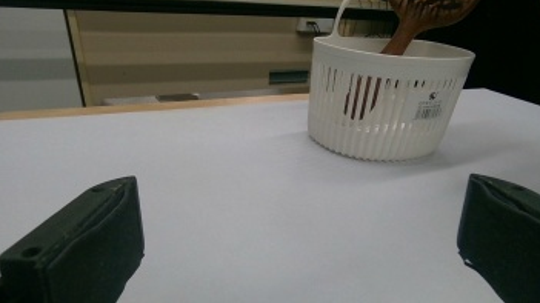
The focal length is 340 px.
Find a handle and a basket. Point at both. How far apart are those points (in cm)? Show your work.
Handle: at (399, 42), depth ≈ 34.6 cm
Basket: at (388, 99), depth ≈ 29.4 cm
Difference in the image plane ≈ 7.6 cm
Depth difference = 34.6 - 29.4 = 5.2 cm
Distance = sqrt(difference in the image plane^2 + depth difference^2) = sqrt(7.6^2 + 5.2^2) = 9.2 cm
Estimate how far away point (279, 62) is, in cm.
156.8
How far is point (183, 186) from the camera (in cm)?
27.0
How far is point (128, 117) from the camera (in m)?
0.393
